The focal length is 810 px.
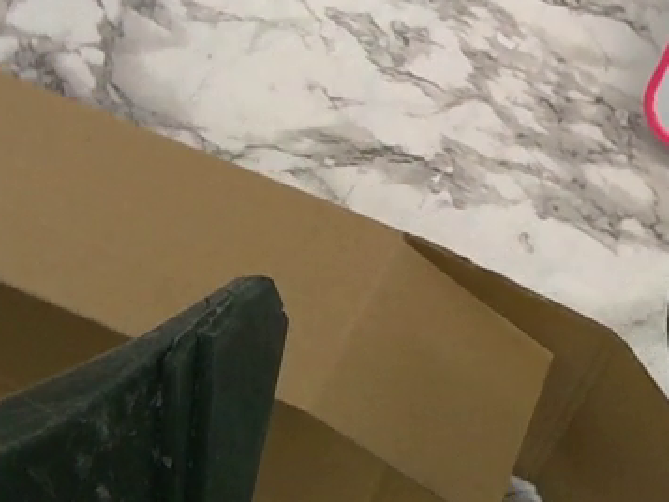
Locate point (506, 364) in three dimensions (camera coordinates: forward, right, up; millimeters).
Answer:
(234, 50, -33)

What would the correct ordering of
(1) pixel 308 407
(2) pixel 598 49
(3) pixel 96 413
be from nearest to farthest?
(3) pixel 96 413 → (1) pixel 308 407 → (2) pixel 598 49

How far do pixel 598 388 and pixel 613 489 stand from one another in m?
0.05

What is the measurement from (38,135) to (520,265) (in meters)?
0.25

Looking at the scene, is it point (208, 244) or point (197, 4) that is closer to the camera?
point (208, 244)

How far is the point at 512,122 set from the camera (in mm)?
461

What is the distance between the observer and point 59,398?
3.89 inches

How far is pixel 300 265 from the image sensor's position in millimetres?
229

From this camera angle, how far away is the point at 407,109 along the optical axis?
0.47 meters

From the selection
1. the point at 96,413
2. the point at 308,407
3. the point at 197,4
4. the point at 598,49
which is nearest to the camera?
the point at 96,413

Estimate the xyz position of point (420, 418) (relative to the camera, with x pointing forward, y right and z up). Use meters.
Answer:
(0.219, 0.024, -0.044)

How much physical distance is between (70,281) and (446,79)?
0.30m

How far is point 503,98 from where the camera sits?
468 mm

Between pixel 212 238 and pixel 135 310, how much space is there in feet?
0.09

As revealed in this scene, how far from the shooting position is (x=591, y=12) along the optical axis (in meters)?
0.49

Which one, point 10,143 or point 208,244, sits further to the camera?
point 10,143

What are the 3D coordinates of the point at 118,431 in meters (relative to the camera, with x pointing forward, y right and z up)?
(0.093, -0.022, -0.019)

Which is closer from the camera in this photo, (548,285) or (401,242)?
(401,242)

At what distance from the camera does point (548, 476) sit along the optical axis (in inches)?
13.01

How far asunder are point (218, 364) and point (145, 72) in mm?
401

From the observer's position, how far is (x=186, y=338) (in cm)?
11.6

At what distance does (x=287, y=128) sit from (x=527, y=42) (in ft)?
0.51

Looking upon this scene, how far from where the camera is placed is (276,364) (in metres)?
0.15
